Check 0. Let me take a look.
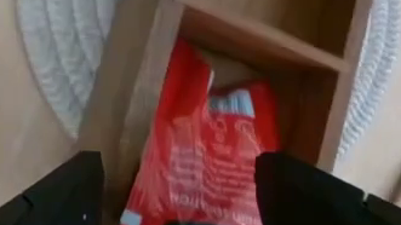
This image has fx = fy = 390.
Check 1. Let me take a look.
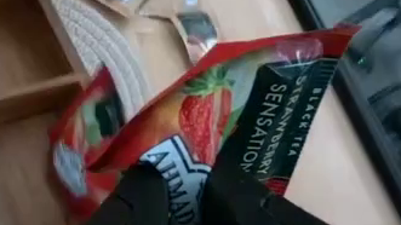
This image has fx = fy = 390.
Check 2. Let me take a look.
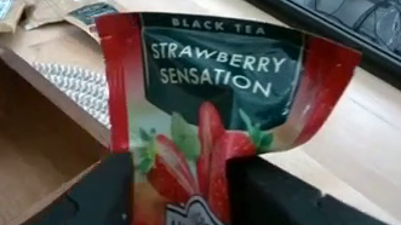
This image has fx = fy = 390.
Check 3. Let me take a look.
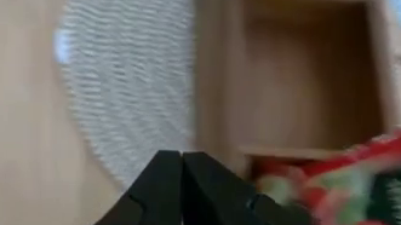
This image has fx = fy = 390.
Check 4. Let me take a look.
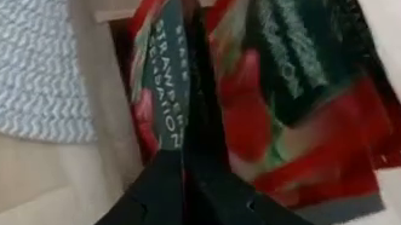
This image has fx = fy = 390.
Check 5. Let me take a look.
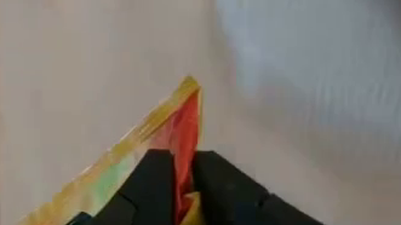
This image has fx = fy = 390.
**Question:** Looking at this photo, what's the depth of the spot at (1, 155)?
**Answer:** Close to 7.1 inches.

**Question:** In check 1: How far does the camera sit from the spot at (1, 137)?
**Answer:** The spot at (1, 137) sits about 8.3 inches away.

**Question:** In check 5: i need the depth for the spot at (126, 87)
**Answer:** The spot at (126, 87) sits about 7.8 inches away.

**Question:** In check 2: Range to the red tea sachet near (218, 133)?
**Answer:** Its depth is about 3.5 inches.

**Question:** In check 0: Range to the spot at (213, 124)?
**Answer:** 5.2 inches from the camera.

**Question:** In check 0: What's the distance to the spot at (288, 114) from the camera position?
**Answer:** Approximately 6.1 inches.

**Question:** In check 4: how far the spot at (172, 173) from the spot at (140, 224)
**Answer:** I'd say 0.9 inches.

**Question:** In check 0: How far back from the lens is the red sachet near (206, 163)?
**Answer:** The red sachet near (206, 163) sits about 5.0 inches away.

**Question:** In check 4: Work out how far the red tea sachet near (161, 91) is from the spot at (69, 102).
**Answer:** Approximately 3.3 inches.

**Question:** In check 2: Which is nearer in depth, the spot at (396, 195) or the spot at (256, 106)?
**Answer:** That would be the spot at (256, 106).

